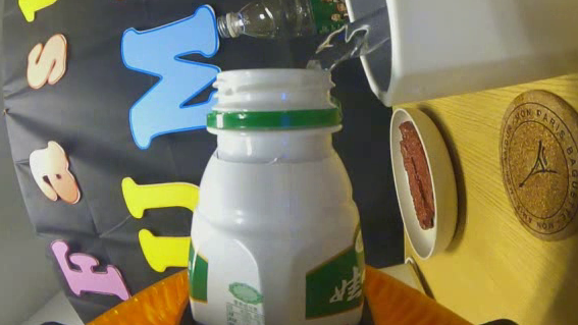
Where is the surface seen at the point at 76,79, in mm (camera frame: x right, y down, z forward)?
(-611, -256, 794)

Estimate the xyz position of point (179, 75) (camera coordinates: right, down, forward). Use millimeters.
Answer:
(-263, -235, 749)

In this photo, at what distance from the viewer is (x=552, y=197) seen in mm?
134

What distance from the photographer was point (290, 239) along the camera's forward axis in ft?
0.27

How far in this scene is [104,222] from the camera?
2.943 feet

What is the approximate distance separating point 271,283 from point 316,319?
0.02m

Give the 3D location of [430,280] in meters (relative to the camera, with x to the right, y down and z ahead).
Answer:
(0.189, 0.187, 0.397)

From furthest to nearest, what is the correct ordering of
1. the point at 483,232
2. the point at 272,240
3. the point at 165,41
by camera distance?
the point at 165,41 > the point at 483,232 > the point at 272,240

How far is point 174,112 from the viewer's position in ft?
2.54

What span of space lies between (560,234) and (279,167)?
155 mm

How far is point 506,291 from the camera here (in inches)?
7.58

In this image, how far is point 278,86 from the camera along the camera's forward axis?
0.08m

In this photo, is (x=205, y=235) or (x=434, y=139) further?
(x=434, y=139)

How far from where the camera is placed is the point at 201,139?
78.0 centimetres

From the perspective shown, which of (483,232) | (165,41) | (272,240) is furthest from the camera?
(165,41)

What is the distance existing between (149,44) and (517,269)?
864mm

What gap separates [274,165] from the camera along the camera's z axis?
8.6 cm

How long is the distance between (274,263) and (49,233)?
49.92 inches

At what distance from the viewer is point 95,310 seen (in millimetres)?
972

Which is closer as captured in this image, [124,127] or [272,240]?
[272,240]

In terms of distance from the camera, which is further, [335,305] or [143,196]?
[143,196]

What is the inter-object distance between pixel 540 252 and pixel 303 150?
17.2 cm

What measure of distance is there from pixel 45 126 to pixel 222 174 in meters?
1.08
